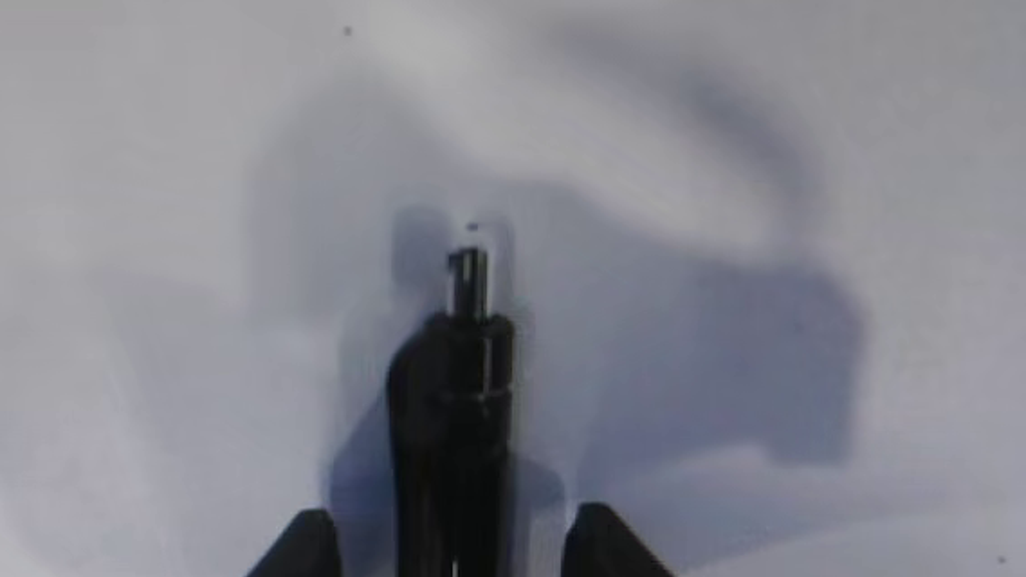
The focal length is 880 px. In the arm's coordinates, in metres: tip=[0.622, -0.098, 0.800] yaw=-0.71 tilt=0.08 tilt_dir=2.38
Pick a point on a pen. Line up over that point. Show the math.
Pen: at (451, 377)
Where the gripper would land: (442, 533)
Offset right in the picture ≈ 0.001 m
Offset up in the picture ≈ 0.026 m
Picture right, in the arm's axes = (cos(yaw), sin(yaw)) = (cos(-0.71), sin(-0.71)) = (0.758, -0.652)
Picture up, in the arm's axes = (-sin(yaw), cos(yaw)) = (0.652, 0.758)
Move = offset right × picture right + offset up × picture up = 0.001 × (0.758, -0.652) + 0.026 × (0.652, 0.758) = (0.018, 0.019) m
New position = tip + move = (0.622, -0.098) + (0.018, 0.019) = (0.640, -0.079) m
Length of the move = √(0.018² + 0.019²) = 0.026 m
Lined up before moving (within 0.02 m)? 0.026 ≥ 0.02, so no
